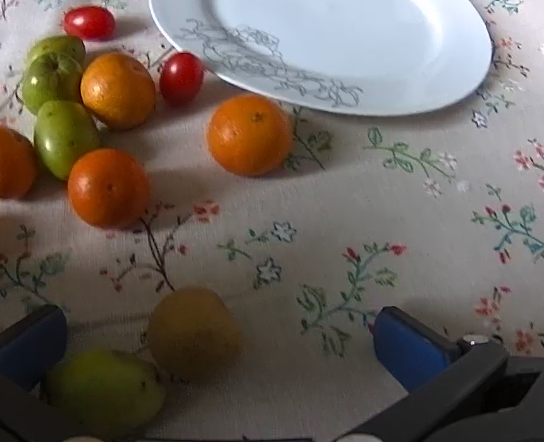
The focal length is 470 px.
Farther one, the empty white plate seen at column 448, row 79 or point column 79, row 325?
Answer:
The empty white plate seen at column 448, row 79, by depth.
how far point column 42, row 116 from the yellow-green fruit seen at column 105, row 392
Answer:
approx 11.4 cm
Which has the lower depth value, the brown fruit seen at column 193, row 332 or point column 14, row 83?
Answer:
The brown fruit seen at column 193, row 332 is closer.
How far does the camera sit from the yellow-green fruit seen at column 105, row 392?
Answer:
Looks like 11.9 cm.
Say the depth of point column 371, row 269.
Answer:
17.5 cm or so.
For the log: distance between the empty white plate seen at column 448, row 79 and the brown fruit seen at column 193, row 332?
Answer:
I get 18.4 cm.
